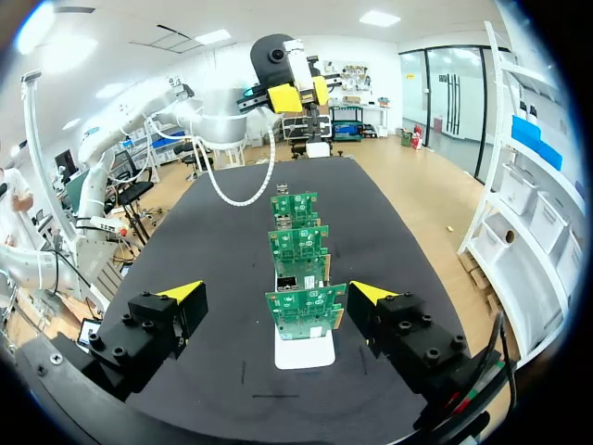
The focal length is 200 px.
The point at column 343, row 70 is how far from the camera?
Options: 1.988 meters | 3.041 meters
3.041 meters

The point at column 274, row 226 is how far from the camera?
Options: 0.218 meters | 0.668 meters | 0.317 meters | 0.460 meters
0.460 meters

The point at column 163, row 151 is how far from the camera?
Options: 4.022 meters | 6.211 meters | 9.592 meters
4.022 meters

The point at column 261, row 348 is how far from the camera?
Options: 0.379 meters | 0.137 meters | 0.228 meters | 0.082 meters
0.228 meters

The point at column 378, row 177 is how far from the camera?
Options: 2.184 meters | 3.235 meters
2.184 meters

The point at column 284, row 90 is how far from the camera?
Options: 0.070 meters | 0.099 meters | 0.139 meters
0.139 meters

